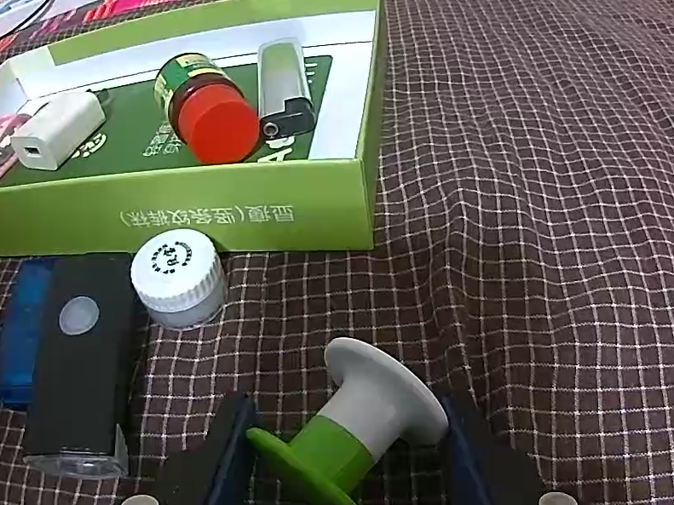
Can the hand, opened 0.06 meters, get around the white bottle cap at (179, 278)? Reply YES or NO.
YES

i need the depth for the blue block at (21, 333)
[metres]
0.144 meters

